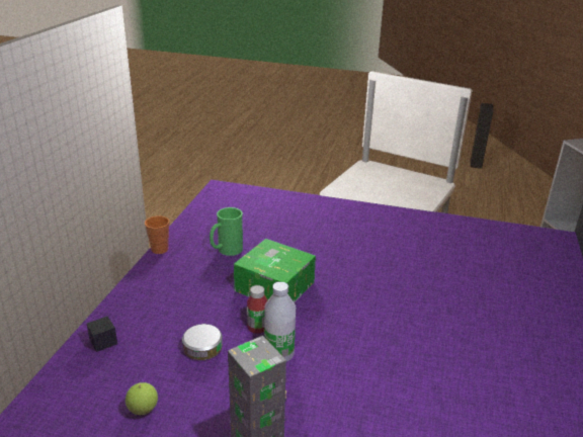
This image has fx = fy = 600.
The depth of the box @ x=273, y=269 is 4.7ft.
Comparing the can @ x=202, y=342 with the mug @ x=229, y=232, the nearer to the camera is the can.
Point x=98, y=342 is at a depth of 4.2ft.
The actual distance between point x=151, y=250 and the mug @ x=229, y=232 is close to 0.7ft.
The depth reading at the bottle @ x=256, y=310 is 4.3ft.
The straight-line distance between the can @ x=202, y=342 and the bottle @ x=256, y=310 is 0.4ft.
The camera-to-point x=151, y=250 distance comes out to 5.4ft.
